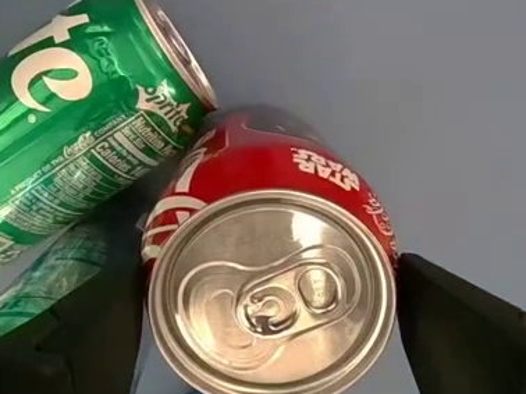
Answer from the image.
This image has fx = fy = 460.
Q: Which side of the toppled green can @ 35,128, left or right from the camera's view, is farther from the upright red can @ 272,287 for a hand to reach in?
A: left
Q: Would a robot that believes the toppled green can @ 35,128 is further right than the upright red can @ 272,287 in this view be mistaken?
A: yes
